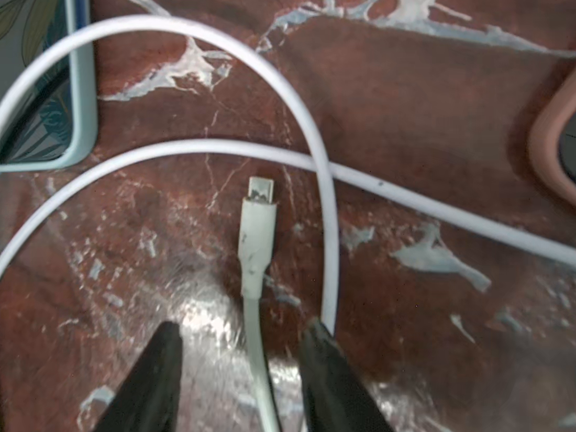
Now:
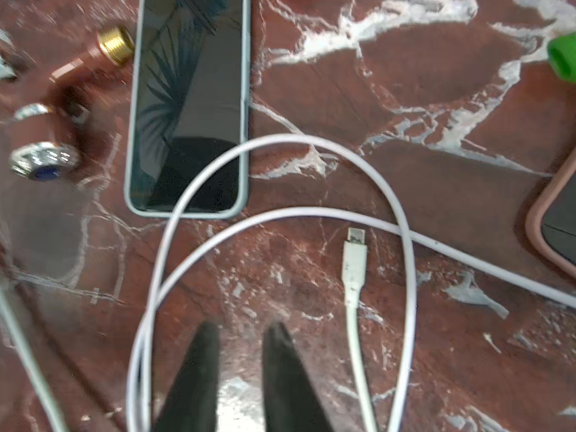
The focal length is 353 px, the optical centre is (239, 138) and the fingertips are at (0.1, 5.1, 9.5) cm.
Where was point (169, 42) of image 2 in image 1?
out of view
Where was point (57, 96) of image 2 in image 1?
out of view
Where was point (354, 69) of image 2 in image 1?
out of view
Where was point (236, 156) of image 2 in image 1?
[57, 69]
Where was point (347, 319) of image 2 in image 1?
[244, 313]
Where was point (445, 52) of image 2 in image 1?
out of view
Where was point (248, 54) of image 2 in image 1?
out of view
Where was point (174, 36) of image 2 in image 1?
out of view
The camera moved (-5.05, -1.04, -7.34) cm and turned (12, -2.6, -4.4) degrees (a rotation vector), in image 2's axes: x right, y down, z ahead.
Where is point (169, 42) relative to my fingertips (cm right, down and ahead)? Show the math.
In image 1: out of view, so can't triangulate
Depth: about 22.6 cm
Right of the camera: about -4.4 cm
Down from the camera: about -5.8 cm
Offset = (right, down, depth) - fingertips = (-4.4, -5.8, 22.6) - (0.1, 5.1, 9.5) = (-4.5, -10.9, 13.1) cm
Between the fingers? no
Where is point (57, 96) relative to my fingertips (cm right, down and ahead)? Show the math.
In image 1: out of view, so can't triangulate
Depth: about 23.6 cm
Right of the camera = (x - centre x) * depth / focal length = (57 - 239) * 23.6 / 353 = -12.2 cm
Down from the camera = (y - centre y) * depth / focal length = (96 - 138) * 23.6 / 353 = -2.8 cm
Offset = (right, down, depth) - fingertips = (-12.2, -2.8, 23.6) - (0.1, 5.1, 9.5) = (-12.3, -7.9, 14.1) cm
Between the fingers? no
